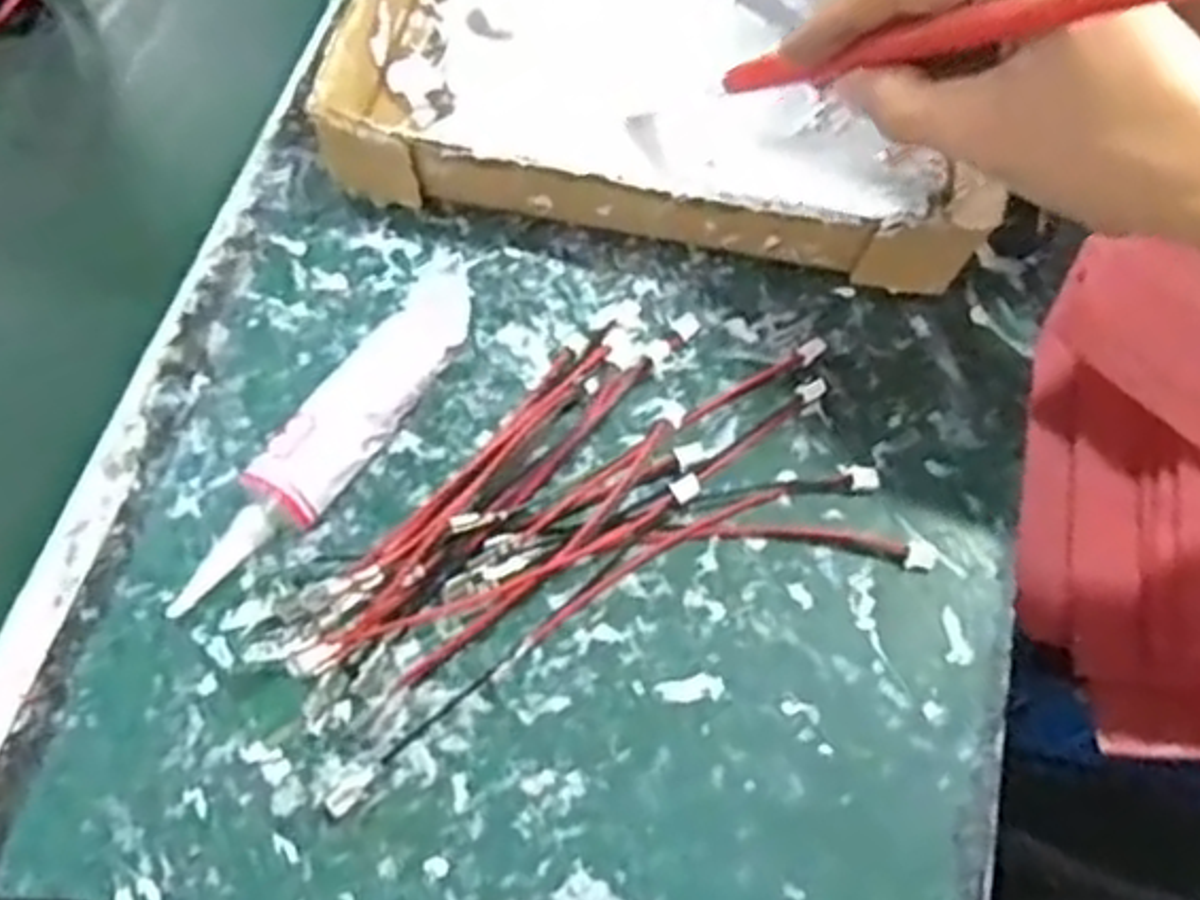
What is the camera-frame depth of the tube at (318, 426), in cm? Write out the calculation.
Edges: (467, 279), (169, 617)
Actual size across the view ≈ 13.7 cm
Apparent size = √((467 − 169)² + (617 − 279)²) = 451 px
Focal length ≈ 1270 px
Distance from the camera = focal length × actual size ÷ apparent size = 1270 × 13.7 ÷ 451 = 38.6 cm
